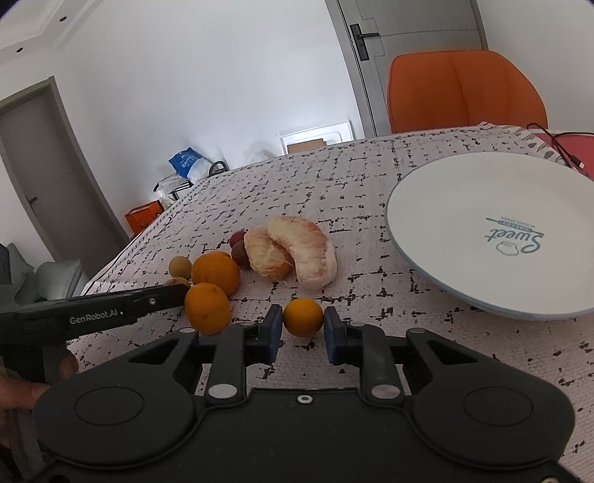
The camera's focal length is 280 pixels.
If I'm looking through this camera, how far away is pixel [401, 195]? Measure in inches. Answer in JSON.
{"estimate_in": 8.4}

In this picture, how far from the camera is the white plate at [464, 208]? Measure in inches. Answer in JSON.
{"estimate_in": 8.5}

camera to pixel [411, 418] distance pls
Measure in inches. Answer in JSON.
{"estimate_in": 1.8}

What depth would a depth sensor at the camera report for pixel [398, 63]? Measure in inches. Answer in JSON.
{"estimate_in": 23.2}

